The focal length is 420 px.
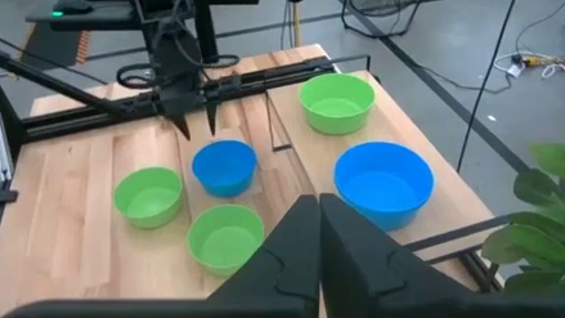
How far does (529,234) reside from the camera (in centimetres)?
27.9

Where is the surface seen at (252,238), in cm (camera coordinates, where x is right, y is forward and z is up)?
(-4.8, 68.5, -12.9)

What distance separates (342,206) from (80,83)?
2897 millimetres

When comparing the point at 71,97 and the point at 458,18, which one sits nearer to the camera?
the point at 71,97

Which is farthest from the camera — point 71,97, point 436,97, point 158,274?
point 436,97

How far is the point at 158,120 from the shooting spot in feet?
3.09

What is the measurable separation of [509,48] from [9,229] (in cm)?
292.6

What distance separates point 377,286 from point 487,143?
2244mm

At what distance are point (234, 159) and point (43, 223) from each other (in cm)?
35.9

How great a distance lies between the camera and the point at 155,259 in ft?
2.21

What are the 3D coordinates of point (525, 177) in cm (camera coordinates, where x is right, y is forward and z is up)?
(17.9, 30.7, -1.3)

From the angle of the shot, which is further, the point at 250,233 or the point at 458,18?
the point at 458,18

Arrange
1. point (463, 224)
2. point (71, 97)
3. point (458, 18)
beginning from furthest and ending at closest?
point (458, 18)
point (71, 97)
point (463, 224)

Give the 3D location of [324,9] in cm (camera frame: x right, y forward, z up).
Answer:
(34.3, 331.1, 120.4)

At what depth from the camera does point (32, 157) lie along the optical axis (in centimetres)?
86.8

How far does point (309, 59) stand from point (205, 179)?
0.47m

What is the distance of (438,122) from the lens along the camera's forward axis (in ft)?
7.20

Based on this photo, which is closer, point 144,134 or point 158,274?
point 158,274

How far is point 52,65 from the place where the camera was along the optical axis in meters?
2.80

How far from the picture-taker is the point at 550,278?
264 millimetres

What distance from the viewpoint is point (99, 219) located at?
0.74 m

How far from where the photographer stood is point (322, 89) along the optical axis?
696mm

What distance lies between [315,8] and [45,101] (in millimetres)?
2717
